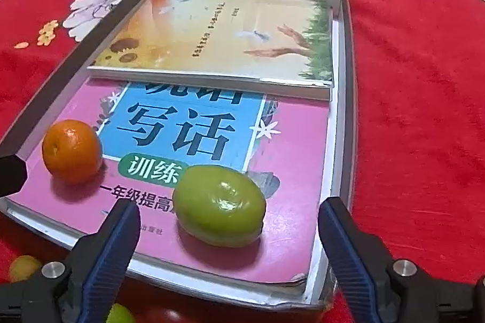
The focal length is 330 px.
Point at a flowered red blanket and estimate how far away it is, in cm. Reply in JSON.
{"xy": [475, 144], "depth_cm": 18.7}
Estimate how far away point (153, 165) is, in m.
0.207
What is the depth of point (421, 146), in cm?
19.5
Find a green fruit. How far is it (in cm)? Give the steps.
Pixel: (219, 206)
Opposite edges: (211, 245), (226, 167)
Size in the image = √((226 - 211)² + (245 - 167)²) = 79 px
True size ≈ 3.9 cm
Depth = focal length × true size / size in the image = 330 × 3.9 / 79 = 16.3 cm
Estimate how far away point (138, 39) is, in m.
0.296
